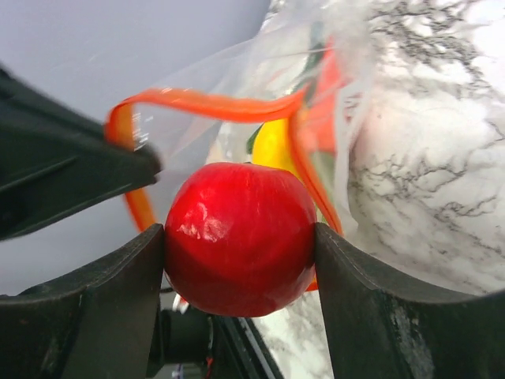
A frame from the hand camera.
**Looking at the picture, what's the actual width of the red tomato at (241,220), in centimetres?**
6.3 cm

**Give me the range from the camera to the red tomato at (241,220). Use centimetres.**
12.2 cm

